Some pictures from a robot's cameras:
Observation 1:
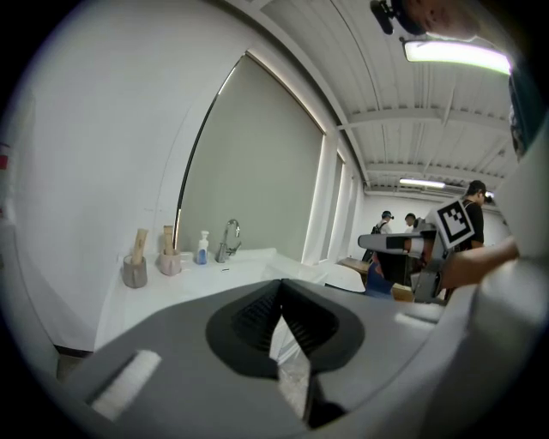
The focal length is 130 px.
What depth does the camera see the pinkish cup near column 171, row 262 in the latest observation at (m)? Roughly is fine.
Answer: Looks like 0.42 m.
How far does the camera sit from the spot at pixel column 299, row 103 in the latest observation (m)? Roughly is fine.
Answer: It's roughly 1.29 m from the lens.
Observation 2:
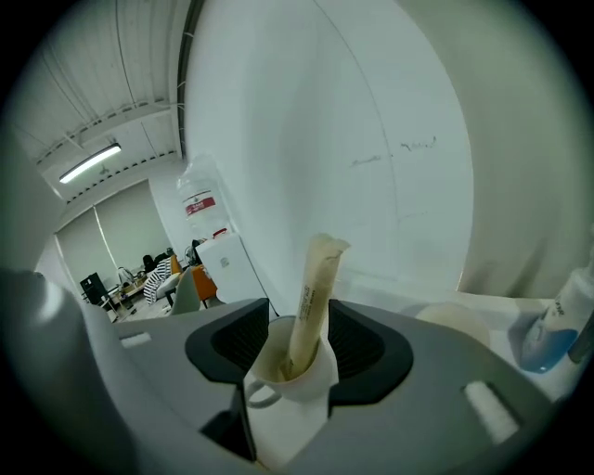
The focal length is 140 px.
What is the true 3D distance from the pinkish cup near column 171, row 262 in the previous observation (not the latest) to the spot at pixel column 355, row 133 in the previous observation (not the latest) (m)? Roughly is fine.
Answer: approx 3.03 m
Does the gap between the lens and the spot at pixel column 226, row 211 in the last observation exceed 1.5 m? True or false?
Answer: false
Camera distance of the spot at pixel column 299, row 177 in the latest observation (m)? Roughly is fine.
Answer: 0.28 m.
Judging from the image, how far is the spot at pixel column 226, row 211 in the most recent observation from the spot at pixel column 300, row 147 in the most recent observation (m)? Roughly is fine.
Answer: I get 0.81 m.
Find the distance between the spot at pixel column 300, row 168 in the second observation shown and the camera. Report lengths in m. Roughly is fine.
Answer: It's roughly 0.27 m from the lens.
